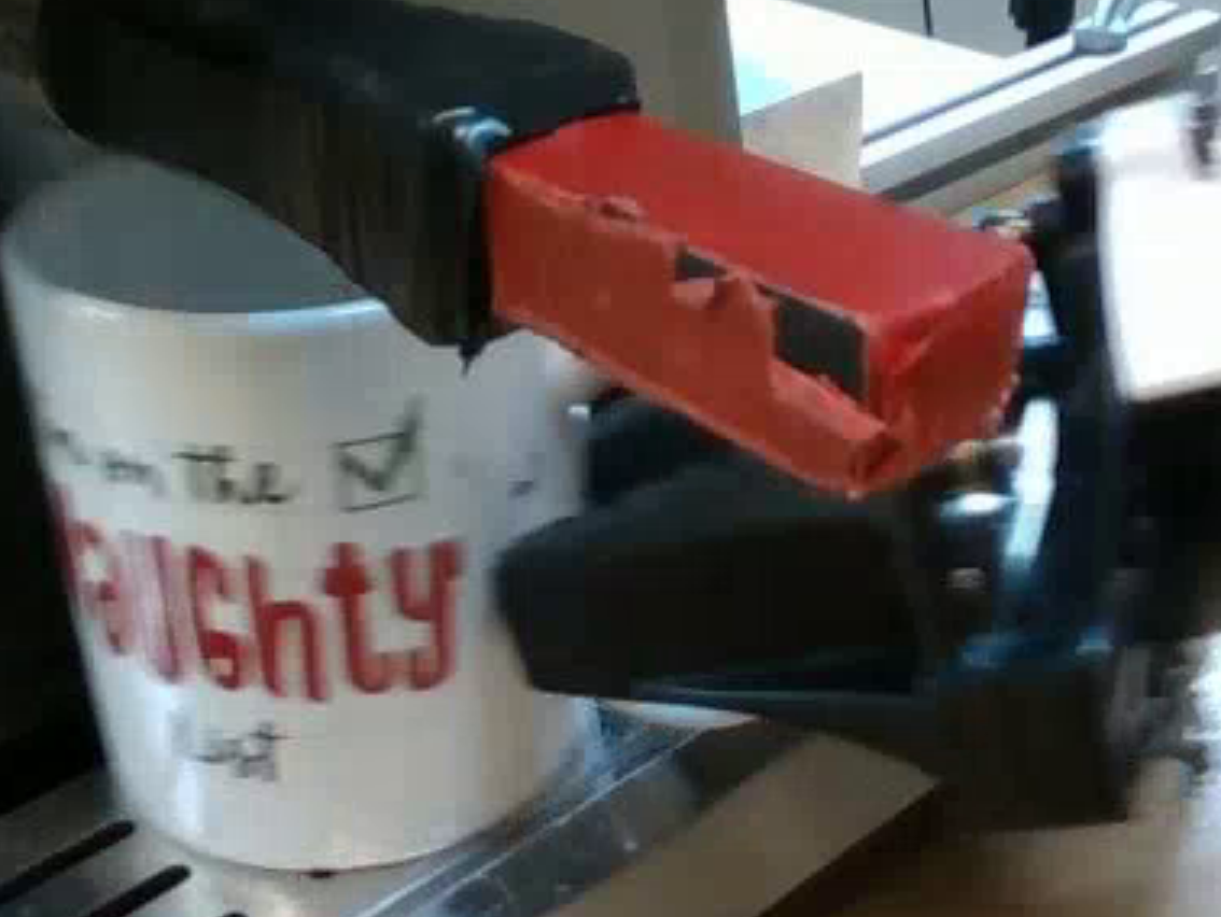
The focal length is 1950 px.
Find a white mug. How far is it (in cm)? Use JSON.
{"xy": [289, 485], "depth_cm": 26.8}
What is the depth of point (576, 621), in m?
0.278
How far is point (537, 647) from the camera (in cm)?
28.6
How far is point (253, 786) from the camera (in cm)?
29.9
